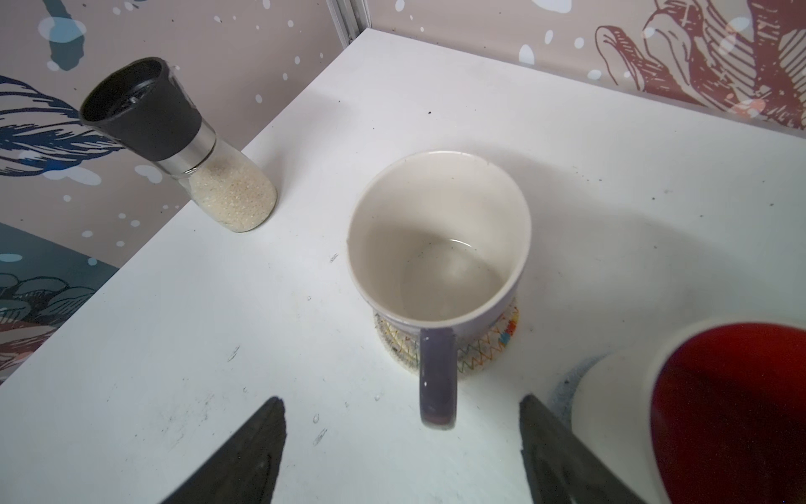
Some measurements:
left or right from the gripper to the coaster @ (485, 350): Right
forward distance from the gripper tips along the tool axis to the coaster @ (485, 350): 0.076 m
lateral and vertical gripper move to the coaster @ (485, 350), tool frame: 0.054 m right / 0.050 m down
